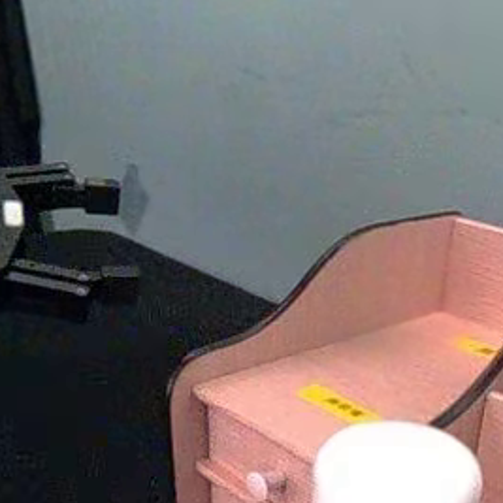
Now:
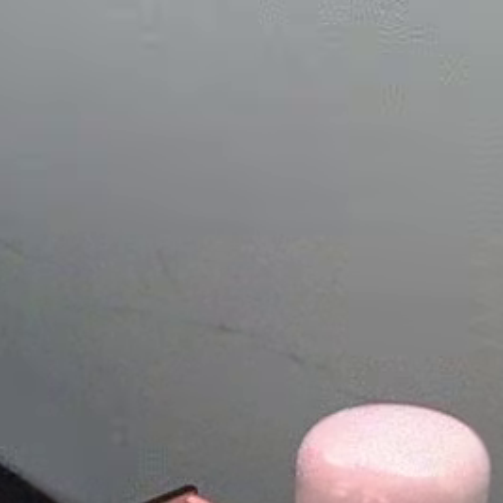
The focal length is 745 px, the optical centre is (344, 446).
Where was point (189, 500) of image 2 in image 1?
[457, 219]
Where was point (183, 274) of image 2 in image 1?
[428, 68]
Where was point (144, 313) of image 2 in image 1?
[385, 113]
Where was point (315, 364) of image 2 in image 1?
out of view
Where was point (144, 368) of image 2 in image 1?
[380, 164]
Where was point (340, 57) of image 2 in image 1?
out of view
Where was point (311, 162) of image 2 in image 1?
out of view
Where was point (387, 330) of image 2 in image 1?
out of view
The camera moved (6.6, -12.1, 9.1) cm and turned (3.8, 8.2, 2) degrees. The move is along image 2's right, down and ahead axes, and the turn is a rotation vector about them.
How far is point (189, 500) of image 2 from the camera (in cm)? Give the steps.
Same point in image 1: (457, 219)
Lens distortion: small
With the camera's turn undone = (457, 219) rotated by (-3.8, -8.2, -2) degrees = (342, 272)
Disparity in y = 272 − 500 = -228 px
Pixels from centre = 272 − 446 = -174 px
Depth = (focal length × move down − pixels from centre × move ahead) / disparity = (745 × (-12.1) − (-174) × 9.1) / (-228) = (-9014.5 − (-1583.4)) / (-228) = -7431.1 / (-228) = 32.6 cm
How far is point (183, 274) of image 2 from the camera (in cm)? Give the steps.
Same point in image 1: (428, 68)
Lens distortion: small
With the camera's turn undone = (428, 68) rotated by (-3.8, -8.2, -2) degrees = (308, 129)
Disparity in y = 129 − 274 = -145 px
Pixels from centre = 129 − 446 = -317 px
Depth = (focal length × move down − pixels from centre × move ahead) / disparity = (745 × (-12.1) − (-317) × 9.1) / (-145) = (-9014.5 − (-2884.7)) / (-145) = -6129.8 / (-145) = 42.3 cm
